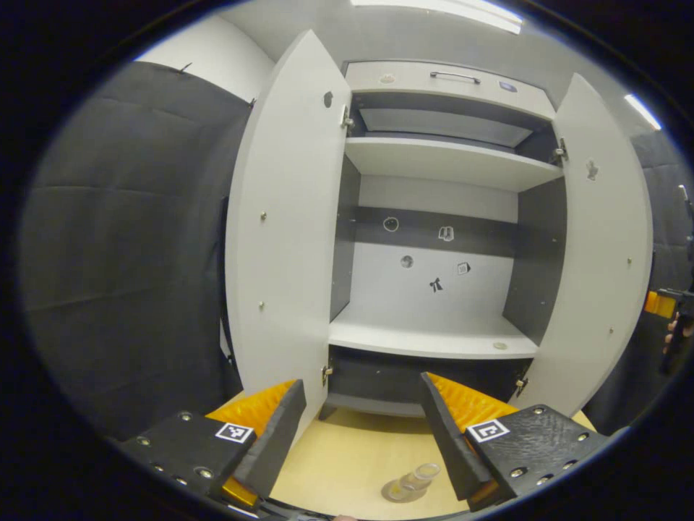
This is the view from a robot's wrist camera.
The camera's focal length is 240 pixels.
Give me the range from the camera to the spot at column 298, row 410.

11.6 centimetres or so.

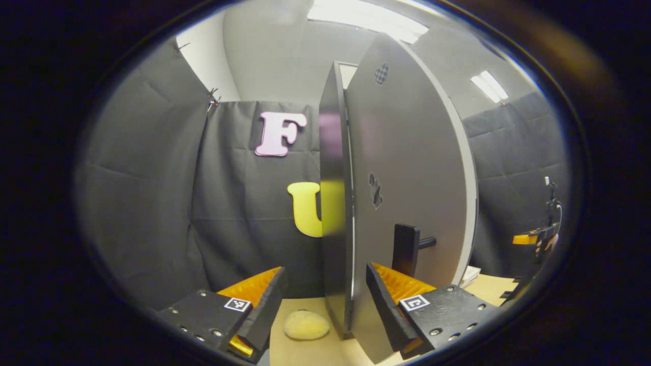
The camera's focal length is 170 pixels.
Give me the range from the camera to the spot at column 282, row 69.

149.1 centimetres or so.

